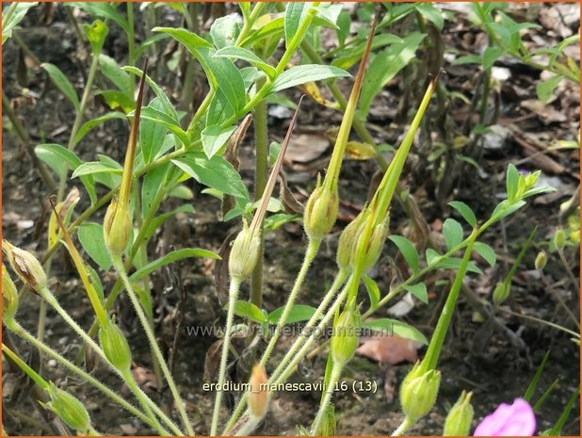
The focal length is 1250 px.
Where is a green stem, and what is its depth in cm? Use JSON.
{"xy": [260, 189], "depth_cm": 34.4}
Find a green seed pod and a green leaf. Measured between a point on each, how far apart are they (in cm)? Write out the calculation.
Green seed pod: at (320, 211), depth ≈ 25.3 cm
Green leaf: at (213, 66), depth ≈ 26.6 cm
Offset in the image plane ≈ 3.8 cm
Depth offset = 26.6 - 25.3 = 1.3 cm
Straight-line distance = √(offset in the image plane² + depth offset²) = √(3.8² + 1.3²) = 4.0 cm
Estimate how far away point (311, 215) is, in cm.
25.5
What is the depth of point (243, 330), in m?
0.345
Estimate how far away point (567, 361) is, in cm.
43.9
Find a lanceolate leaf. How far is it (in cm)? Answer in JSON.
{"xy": [172, 259], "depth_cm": 31.5}
